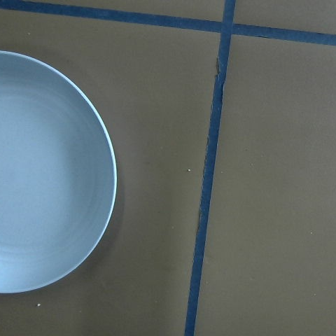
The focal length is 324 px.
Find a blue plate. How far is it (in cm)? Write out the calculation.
Pixel: (40, 175)
Opposite edges: (54, 68), (54, 281)
Size in pixels = 281 - 68 = 213 px
Actual size ~ 20.0 cm
Distance = focal length * actual size / size in pixels = 324 * 20.0 / 213 = 30.4 cm
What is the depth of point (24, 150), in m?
0.32
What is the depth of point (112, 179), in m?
0.30
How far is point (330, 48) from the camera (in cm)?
30.8
